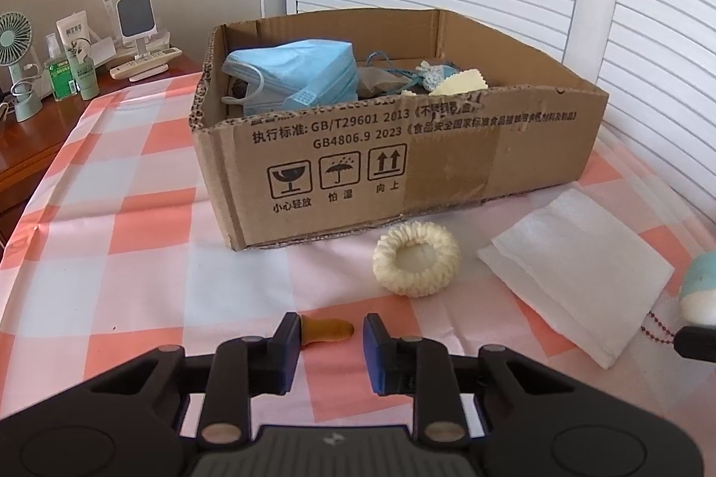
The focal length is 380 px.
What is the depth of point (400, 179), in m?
0.196
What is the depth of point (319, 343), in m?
0.167
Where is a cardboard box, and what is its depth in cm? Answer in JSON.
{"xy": [285, 176], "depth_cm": 17.5}
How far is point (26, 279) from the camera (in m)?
0.184
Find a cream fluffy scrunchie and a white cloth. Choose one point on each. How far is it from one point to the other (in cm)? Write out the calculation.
Cream fluffy scrunchie: pixel (412, 284), depth ≈ 17.6 cm
White cloth: pixel (579, 268), depth ≈ 18.2 cm
Difference in the image plane ≈ 10.3 cm
Depth difference = 18.2 - 17.6 = 0.6 cm
Total distance = √(difference in the image plane² + depth difference²) = √(10.3² + 0.6²) = 10.3 cm
